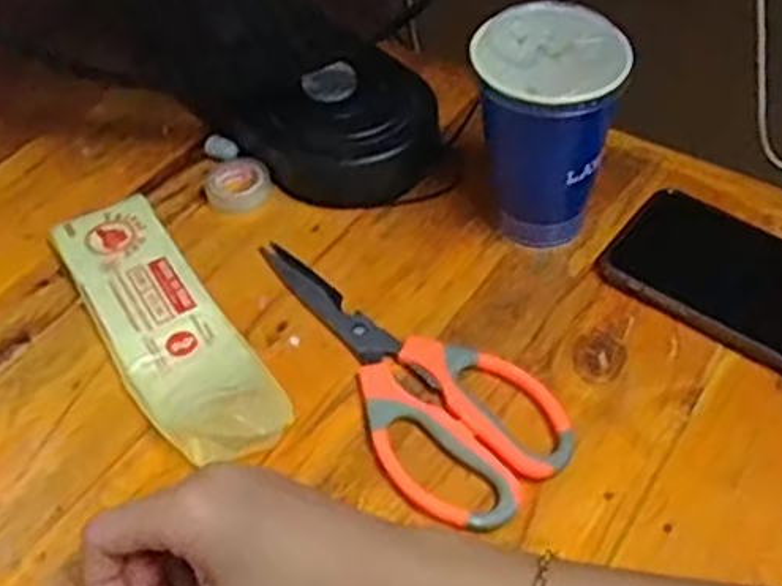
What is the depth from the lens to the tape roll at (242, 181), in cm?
56.7
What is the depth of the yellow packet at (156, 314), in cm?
48.5
